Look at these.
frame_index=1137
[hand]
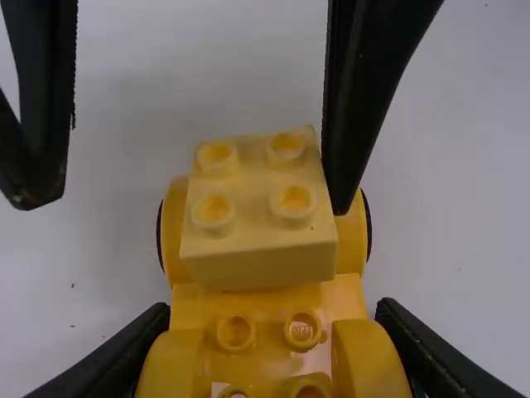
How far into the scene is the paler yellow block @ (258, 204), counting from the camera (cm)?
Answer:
It's about 7.0 centimetres away.
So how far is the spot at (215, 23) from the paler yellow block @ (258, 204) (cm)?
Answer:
My estimate is 16.3 centimetres.
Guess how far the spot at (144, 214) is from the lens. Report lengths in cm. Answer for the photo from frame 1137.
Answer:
12.1 centimetres from the camera.
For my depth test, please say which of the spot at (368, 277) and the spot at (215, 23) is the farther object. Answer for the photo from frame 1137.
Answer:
The spot at (215, 23), by depth.
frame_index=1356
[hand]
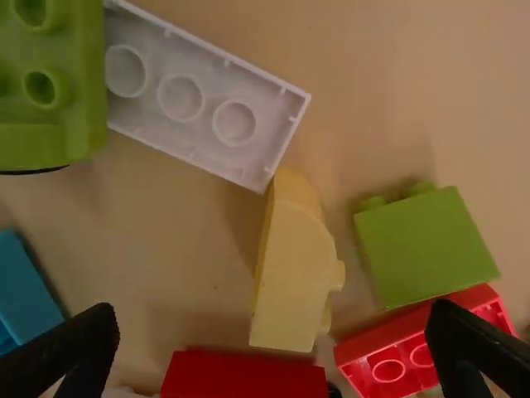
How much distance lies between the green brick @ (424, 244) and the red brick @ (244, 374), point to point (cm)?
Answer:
Estimated: 9.0 centimetres.
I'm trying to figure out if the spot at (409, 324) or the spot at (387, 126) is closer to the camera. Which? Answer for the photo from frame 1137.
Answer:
Looks like the spot at (409, 324).
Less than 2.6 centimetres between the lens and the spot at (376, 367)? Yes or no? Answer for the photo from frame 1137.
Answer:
no
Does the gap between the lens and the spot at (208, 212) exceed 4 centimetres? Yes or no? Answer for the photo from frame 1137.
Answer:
yes
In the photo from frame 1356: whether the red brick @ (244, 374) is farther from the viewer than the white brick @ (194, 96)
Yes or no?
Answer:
yes
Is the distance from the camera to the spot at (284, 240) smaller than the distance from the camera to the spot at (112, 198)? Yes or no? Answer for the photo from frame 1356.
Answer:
yes
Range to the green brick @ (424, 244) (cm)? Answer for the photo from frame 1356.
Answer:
9.6 centimetres from the camera.
